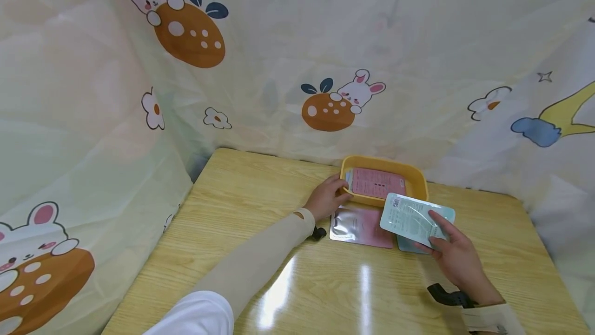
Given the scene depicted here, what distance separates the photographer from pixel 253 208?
0.61m

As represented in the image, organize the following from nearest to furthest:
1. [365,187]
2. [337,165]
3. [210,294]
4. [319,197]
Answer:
[210,294]
[319,197]
[365,187]
[337,165]

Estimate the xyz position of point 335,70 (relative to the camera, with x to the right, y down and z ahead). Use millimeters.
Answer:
(81, -220, 447)

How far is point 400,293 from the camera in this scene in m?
0.50

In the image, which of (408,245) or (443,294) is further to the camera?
(408,245)

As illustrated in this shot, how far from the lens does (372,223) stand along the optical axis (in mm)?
595

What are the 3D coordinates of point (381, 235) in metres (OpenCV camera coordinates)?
(0.228, 0.204, 0.579)

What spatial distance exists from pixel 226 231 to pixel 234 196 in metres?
0.11

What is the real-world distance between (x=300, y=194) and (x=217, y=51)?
445 millimetres

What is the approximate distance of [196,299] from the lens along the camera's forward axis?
1.042ft

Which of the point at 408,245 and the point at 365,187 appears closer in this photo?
the point at 408,245

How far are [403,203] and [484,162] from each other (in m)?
0.28

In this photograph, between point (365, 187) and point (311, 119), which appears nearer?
point (311, 119)

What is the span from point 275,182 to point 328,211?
0.20 metres

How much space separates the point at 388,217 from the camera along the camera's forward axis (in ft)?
1.71

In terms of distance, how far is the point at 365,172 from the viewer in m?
0.70

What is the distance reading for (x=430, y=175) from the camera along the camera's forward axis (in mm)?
680

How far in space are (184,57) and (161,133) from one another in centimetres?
19.1

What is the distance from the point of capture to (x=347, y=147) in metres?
0.65

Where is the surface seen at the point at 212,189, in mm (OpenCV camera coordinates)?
(-248, 75, 643)

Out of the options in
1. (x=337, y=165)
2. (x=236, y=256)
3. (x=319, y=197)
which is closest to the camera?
(x=236, y=256)

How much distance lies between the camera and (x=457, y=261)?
41.0 cm

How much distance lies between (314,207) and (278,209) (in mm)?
121
